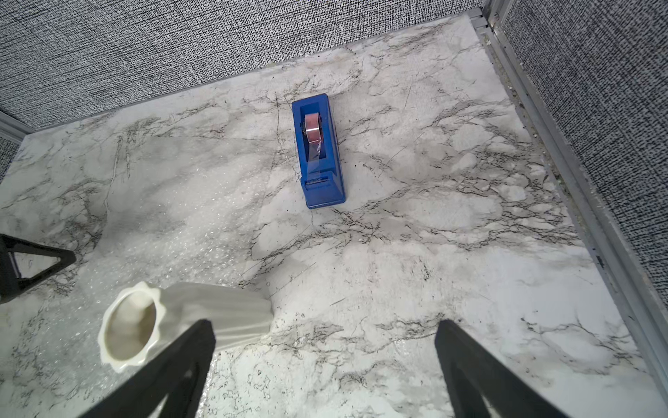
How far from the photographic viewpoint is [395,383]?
26.7cm

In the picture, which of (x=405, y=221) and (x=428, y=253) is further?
(x=405, y=221)

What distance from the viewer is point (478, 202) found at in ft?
1.066

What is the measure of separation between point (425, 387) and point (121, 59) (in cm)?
79.9

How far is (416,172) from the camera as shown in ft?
1.182

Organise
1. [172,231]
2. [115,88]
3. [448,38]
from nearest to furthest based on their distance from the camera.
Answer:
[172,231], [448,38], [115,88]

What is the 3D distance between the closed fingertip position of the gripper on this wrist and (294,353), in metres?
0.245

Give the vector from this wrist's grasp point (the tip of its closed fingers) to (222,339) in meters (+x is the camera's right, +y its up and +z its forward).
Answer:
(-0.100, -0.071, 0.128)

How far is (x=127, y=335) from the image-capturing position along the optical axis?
174 millimetres

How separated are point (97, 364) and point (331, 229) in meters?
0.394

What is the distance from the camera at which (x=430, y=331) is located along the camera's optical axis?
11.03 inches

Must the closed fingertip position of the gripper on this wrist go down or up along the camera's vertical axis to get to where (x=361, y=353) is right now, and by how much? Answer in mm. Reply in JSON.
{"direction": "down", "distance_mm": 120}

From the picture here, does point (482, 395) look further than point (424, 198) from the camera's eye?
No

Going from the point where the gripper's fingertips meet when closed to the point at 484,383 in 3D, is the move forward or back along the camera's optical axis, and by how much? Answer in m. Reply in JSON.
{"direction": "back", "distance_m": 0.026}

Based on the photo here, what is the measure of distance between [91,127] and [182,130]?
0.282 m

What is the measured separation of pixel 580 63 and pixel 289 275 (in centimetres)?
51.4

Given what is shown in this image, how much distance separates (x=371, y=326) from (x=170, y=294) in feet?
0.740

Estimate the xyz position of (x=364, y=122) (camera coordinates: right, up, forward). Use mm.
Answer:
(69, 134, 415)

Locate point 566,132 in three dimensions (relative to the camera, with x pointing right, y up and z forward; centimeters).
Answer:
(39.1, 10.6, 37.8)

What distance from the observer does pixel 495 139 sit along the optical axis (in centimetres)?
35.6

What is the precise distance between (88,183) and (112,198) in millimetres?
92

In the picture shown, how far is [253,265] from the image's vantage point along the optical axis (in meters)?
0.356

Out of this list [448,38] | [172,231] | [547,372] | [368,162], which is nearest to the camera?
[547,372]

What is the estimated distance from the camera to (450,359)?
0.086 m

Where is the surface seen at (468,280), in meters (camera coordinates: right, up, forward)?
(0.179, -0.091, 0.292)

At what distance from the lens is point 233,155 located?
449 millimetres

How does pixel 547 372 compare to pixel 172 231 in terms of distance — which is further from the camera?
pixel 172 231
